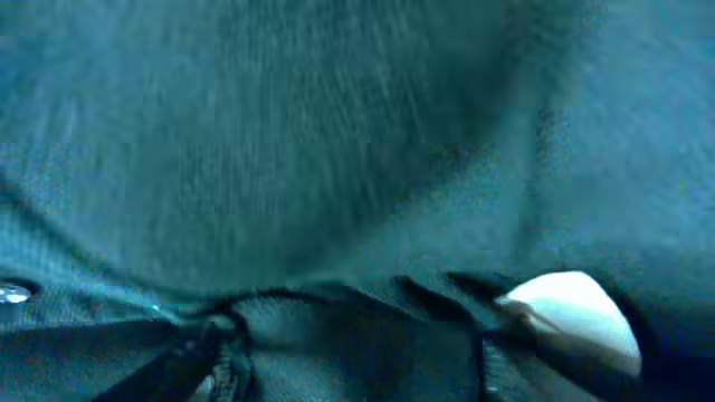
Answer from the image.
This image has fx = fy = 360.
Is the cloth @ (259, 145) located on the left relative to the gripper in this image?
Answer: Yes.
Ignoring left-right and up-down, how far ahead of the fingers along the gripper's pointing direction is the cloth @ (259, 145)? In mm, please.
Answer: 9 mm.
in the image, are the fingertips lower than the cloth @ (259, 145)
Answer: Yes.
